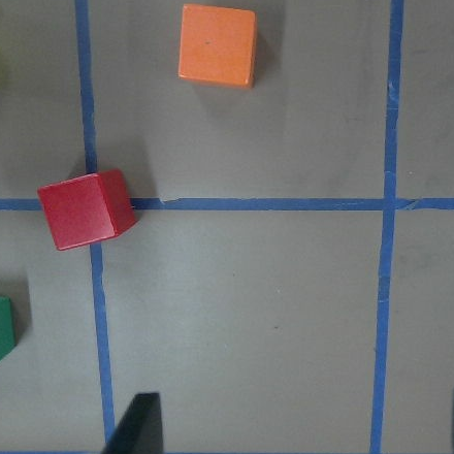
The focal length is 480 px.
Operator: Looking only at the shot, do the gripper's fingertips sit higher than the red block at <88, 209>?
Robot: No.
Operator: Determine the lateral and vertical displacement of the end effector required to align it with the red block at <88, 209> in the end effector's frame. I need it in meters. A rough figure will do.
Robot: Left 0.14 m, up 0.05 m.
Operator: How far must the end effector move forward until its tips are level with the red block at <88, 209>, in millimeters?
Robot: 196 mm.
